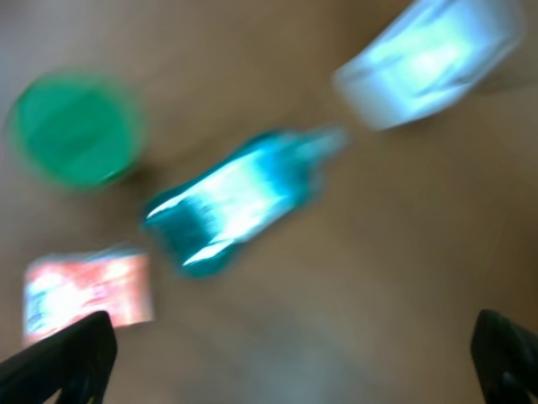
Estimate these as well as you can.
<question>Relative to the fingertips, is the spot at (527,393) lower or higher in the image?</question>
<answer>lower</answer>
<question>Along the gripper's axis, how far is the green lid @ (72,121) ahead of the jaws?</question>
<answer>14 cm</answer>
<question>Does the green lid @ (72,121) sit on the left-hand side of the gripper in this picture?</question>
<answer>yes</answer>
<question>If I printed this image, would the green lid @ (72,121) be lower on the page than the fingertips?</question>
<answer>no</answer>
